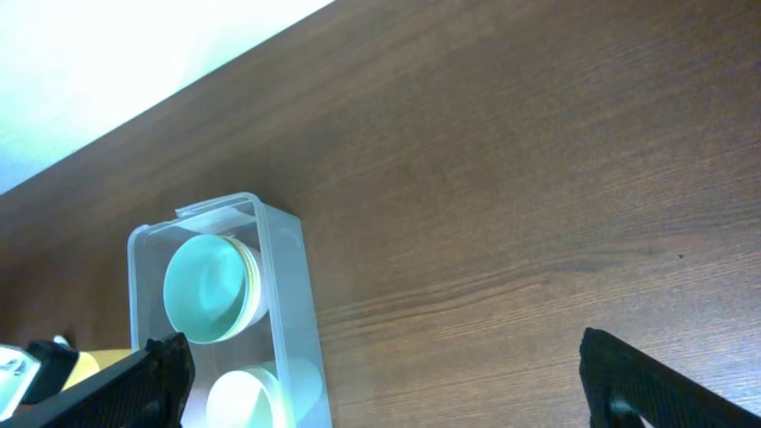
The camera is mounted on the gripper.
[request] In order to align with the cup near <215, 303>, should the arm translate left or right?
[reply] Left
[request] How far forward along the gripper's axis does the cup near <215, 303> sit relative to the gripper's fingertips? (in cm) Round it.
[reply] About 31 cm
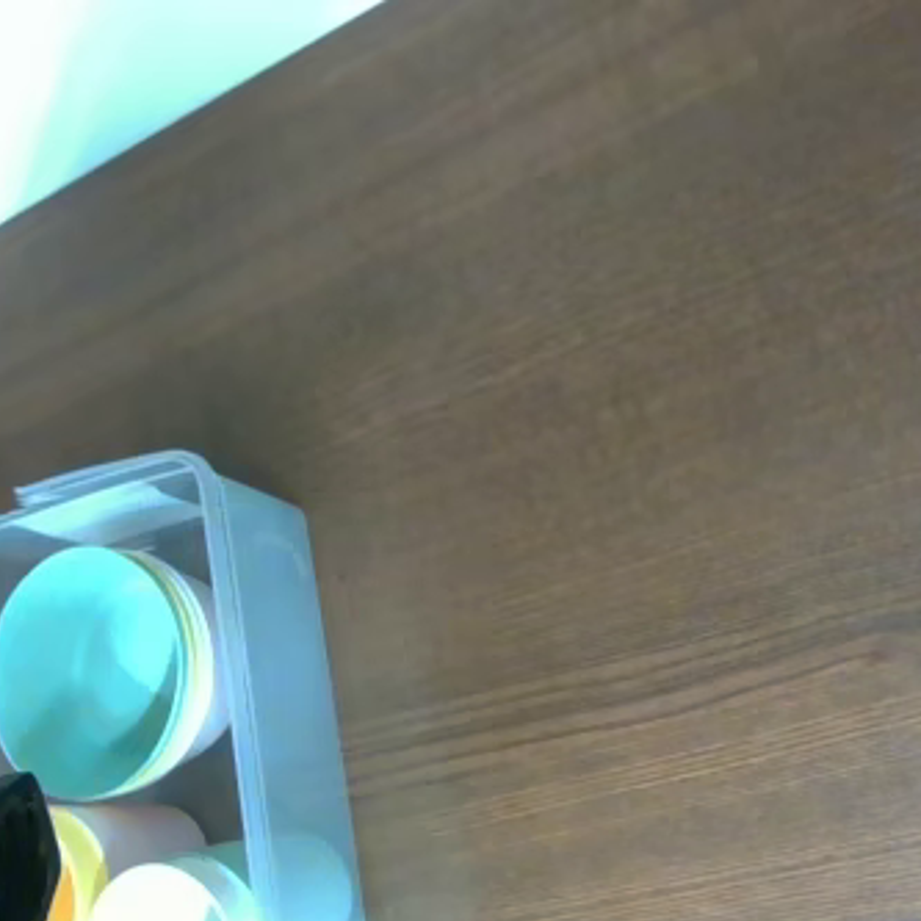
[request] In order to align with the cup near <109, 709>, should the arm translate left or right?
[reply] Left
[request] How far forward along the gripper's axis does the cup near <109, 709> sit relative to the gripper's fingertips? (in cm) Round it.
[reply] About 31 cm
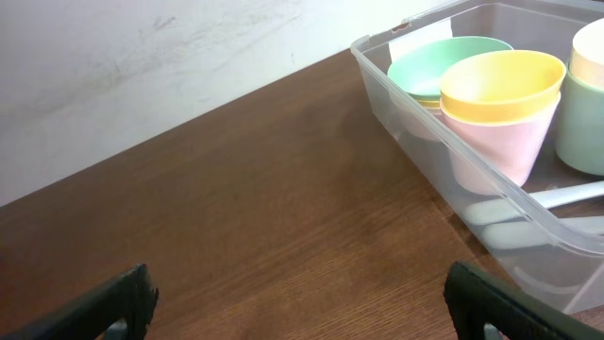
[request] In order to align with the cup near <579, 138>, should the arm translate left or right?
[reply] Right
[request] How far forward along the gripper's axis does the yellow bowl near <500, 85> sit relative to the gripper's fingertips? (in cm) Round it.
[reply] About 18 cm
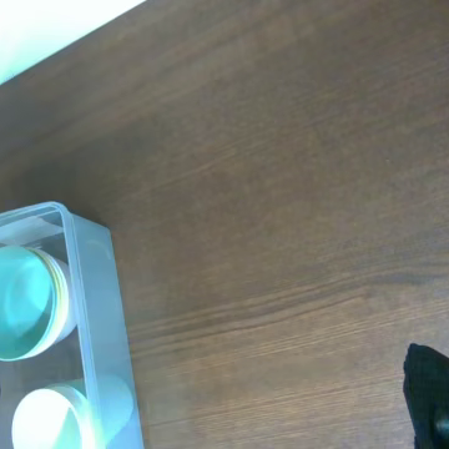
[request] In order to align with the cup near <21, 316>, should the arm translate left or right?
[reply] Left
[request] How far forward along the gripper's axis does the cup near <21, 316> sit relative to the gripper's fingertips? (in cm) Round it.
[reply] About 31 cm
